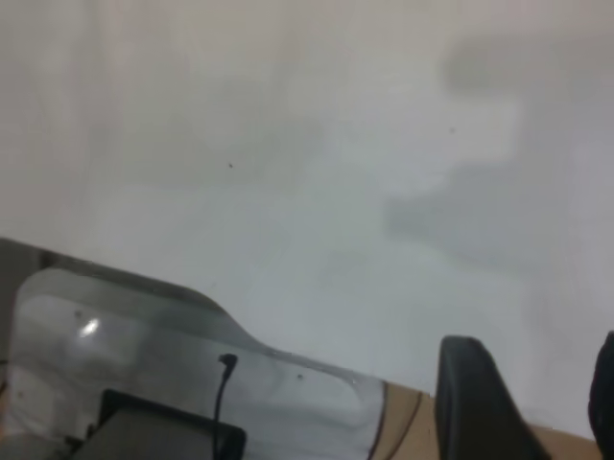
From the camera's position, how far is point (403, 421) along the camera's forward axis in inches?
29.77

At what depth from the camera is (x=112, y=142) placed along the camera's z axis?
0.361 meters

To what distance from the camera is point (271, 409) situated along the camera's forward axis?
752mm

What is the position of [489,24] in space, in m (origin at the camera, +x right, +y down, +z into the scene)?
(0.096, -0.108, 0.302)

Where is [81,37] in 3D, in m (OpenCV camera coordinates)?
(-0.130, -0.117, 0.348)

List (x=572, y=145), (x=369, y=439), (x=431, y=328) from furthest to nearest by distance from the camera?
(x=369, y=439)
(x=431, y=328)
(x=572, y=145)

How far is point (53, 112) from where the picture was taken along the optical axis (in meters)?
0.364

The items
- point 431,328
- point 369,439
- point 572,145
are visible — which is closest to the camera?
point 572,145

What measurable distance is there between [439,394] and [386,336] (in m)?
0.238

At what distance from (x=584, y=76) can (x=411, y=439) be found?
581 millimetres

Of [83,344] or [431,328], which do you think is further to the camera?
[83,344]

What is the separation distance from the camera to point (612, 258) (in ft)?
1.051

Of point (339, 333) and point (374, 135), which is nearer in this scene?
point (374, 135)

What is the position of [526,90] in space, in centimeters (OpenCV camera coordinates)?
(11.7, -7.5, 30.7)

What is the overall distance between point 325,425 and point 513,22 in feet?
1.871

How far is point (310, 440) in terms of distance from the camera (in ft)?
2.467

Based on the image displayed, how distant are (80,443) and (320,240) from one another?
0.634 metres

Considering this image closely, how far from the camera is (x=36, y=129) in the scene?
36.9cm

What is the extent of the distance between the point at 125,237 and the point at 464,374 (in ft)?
1.004

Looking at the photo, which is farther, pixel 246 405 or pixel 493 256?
pixel 246 405

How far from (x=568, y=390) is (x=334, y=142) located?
199 mm

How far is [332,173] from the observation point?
1.111 ft

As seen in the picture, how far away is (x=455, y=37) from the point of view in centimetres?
30.7
